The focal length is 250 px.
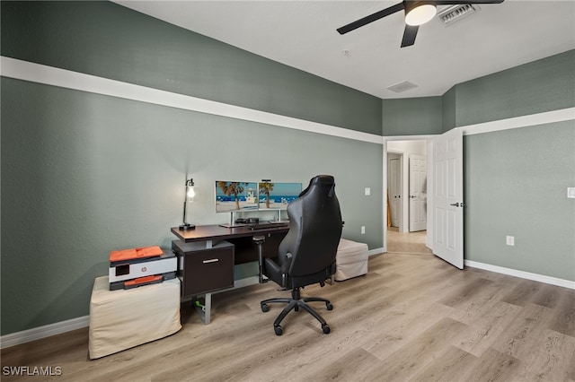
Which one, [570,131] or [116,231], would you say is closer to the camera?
[116,231]

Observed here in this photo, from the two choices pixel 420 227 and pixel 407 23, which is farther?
pixel 420 227

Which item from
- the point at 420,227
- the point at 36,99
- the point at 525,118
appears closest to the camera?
the point at 36,99

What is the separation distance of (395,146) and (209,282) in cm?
580

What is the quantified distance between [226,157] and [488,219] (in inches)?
151

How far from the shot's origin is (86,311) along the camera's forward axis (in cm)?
213

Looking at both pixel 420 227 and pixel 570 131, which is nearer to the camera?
pixel 570 131

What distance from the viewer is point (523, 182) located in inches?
132

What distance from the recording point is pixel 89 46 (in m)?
2.16

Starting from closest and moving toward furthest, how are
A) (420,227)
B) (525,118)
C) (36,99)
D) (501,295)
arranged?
(36,99), (501,295), (525,118), (420,227)

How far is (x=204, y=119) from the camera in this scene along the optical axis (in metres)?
2.72

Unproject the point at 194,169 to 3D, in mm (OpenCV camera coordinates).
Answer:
(-988, -234, 2658)

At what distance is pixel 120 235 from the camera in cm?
227

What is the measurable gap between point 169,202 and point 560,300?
4182 mm

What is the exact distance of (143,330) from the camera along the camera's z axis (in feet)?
6.06

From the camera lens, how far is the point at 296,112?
3502 mm

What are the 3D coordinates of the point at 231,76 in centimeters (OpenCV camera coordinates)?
(-66, -134, 293)

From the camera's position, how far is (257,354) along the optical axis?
177 cm

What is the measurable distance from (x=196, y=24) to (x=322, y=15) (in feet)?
4.24

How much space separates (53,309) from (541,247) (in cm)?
529

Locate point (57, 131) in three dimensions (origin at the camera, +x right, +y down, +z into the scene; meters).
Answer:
(-1.86, -0.48, 2.02)

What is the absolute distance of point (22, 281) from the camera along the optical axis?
6.24 feet

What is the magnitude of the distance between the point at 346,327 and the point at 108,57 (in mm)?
3140
